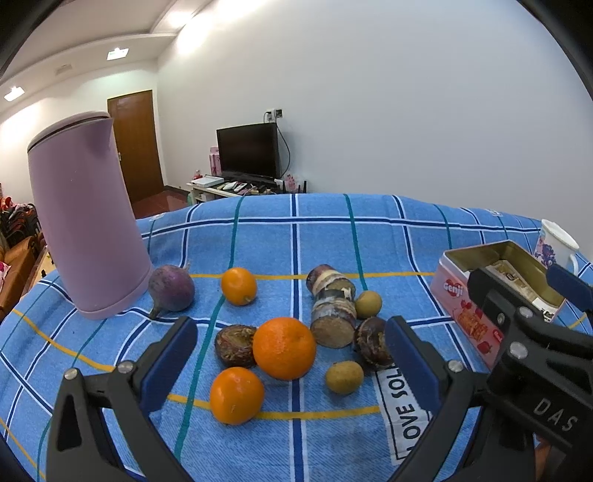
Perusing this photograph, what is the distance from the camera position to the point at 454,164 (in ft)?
2.977

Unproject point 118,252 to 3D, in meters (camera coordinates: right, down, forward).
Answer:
(-0.197, -0.001, 0.206)

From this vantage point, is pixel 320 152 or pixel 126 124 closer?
pixel 320 152

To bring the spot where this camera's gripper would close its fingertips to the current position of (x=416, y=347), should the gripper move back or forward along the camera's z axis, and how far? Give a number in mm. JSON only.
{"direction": "back", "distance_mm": 54}

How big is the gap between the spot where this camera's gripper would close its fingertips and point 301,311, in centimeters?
9.1

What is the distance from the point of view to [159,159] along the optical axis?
11.571 ft

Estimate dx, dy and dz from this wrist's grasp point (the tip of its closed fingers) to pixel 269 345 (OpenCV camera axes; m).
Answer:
(-0.014, 0.027, 0.014)

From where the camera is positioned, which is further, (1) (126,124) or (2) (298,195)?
(1) (126,124)

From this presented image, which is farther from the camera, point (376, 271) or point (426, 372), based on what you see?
point (376, 271)

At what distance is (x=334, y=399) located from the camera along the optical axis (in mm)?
137

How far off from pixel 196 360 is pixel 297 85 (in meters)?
1.751

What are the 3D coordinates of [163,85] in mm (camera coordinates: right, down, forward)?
(-2149, -2859, 2615)

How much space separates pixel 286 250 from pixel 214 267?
94mm

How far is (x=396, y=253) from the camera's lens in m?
0.278

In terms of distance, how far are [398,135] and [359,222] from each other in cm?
112.7

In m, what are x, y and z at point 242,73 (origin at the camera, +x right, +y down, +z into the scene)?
(-0.429, -1.642, 1.561)

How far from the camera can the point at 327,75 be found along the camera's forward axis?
1.145 meters

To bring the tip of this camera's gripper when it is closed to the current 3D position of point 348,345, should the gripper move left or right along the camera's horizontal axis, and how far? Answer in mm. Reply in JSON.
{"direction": "right", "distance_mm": 51}

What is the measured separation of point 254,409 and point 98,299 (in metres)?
0.218

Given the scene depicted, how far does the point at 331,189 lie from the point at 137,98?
398.9 cm

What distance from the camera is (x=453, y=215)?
0.294 meters

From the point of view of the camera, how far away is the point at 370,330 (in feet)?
0.516

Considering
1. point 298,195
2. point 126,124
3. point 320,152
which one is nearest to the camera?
point 298,195

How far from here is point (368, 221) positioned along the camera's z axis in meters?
0.296

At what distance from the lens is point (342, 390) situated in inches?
5.22

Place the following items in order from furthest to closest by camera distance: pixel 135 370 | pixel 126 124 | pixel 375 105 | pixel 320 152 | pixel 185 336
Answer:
pixel 126 124, pixel 320 152, pixel 375 105, pixel 185 336, pixel 135 370

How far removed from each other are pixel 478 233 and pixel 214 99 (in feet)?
8.572
